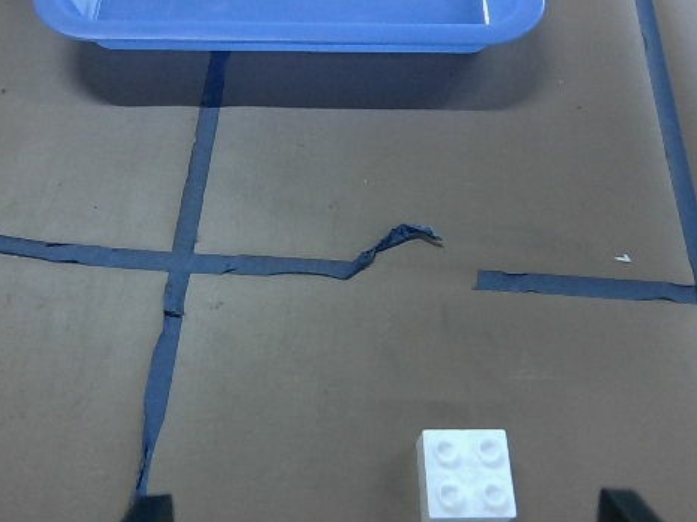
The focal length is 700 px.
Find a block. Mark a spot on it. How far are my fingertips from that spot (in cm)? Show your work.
Where the fingertips would meet: pixel (381, 510), depth ≈ 16.0 cm
Block: pixel (465, 477), depth ≈ 25.0 cm
Ahead = object depth − fingertip depth = 25.0 − 16.0 = 9.0 cm
Right of the fingertips ≈ 3.7 cm
Down from the fingertips ≈ 2.1 cm
Straight-line distance = √(ahead² + right² + down²) = √(9.0² + 3.7² + 2.1²) = 10.0 cm
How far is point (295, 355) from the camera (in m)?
0.294
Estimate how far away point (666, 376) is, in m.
0.291
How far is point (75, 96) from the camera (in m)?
0.359
